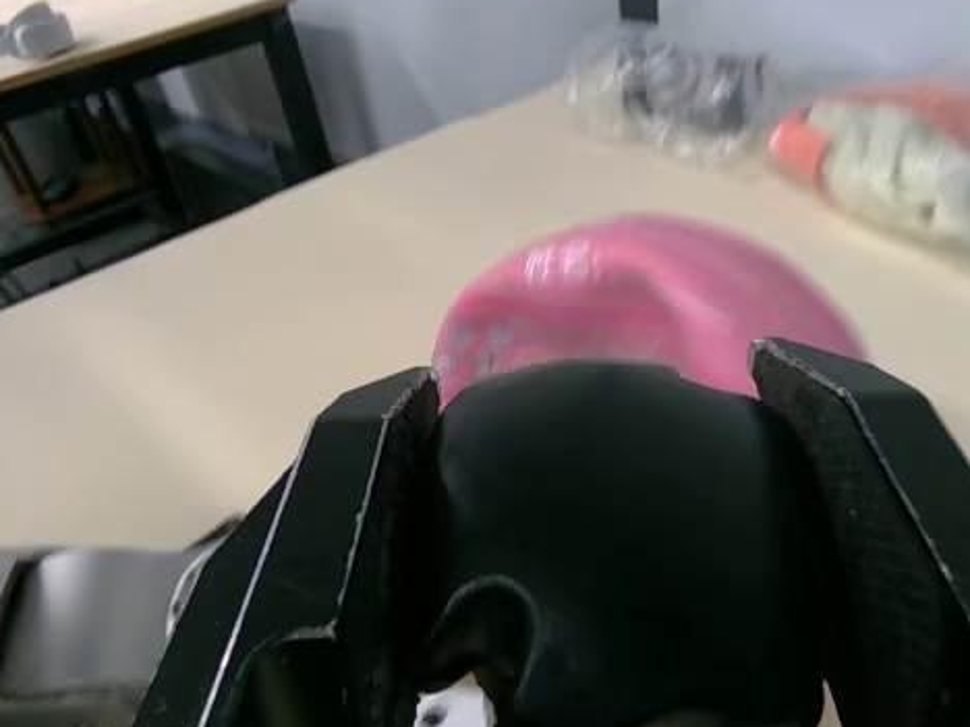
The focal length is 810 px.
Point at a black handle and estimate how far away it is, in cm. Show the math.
Location: (620, 547)
Opposite edges: (442, 562), (837, 586)
Span in pixels = sqrt((837 - 442)**2 + (586 - 562)**2) = 396 px
Actual span ~ 3.5 cm
Distance from the camera = focal length * actual span / span in pixels = 810 * 3.5 / 396 = 7.2 cm
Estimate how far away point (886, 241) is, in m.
0.57
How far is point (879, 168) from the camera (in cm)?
55.0
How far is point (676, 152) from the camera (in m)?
0.72
